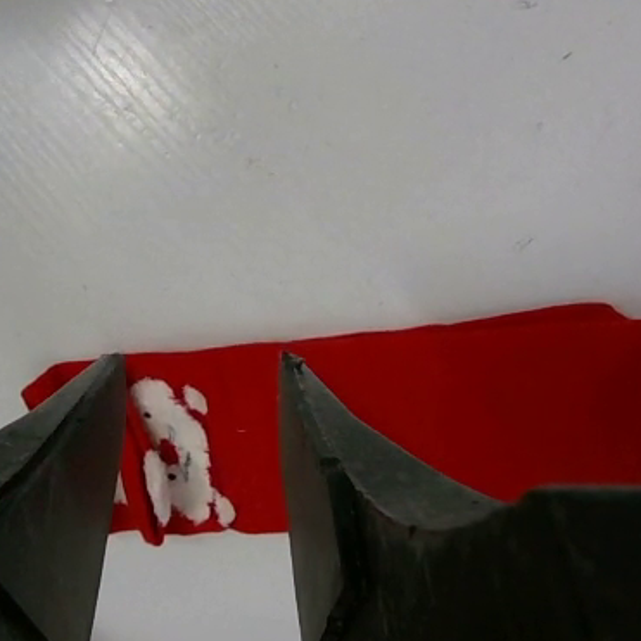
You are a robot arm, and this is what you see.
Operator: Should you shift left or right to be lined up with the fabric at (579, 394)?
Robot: right
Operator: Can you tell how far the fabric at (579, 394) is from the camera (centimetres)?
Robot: approximately 22.4 cm
